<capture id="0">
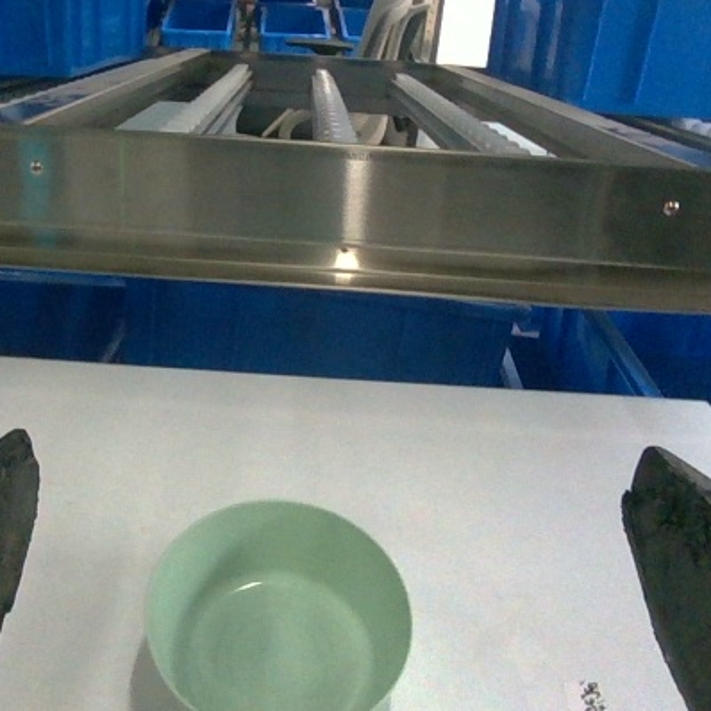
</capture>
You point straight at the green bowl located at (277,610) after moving 0.8 centimeters to the left and 25.6 centimeters down.
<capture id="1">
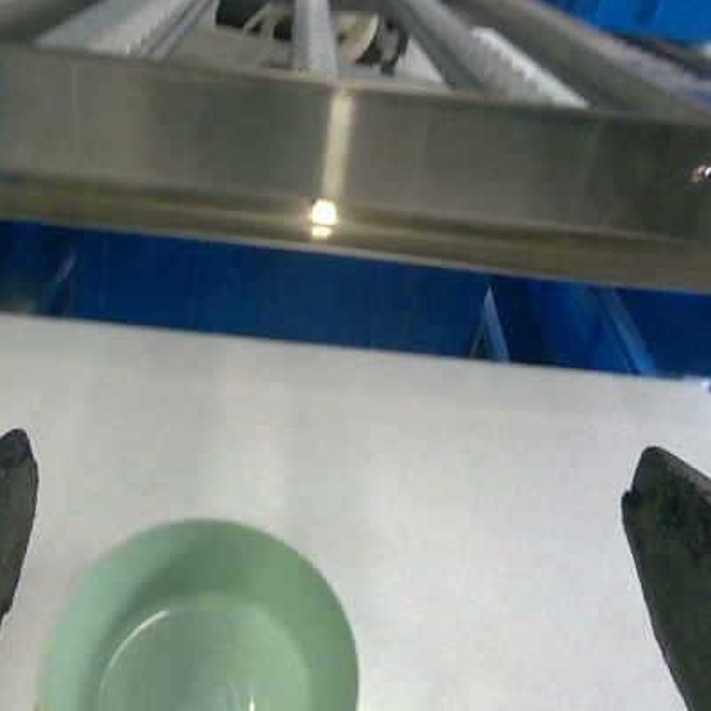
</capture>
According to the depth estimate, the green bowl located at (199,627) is 32.4 centimeters from the camera.
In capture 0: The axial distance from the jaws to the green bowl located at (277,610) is 16.2 centimeters.
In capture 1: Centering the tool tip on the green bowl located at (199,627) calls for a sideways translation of 4.3 centimeters to the left.
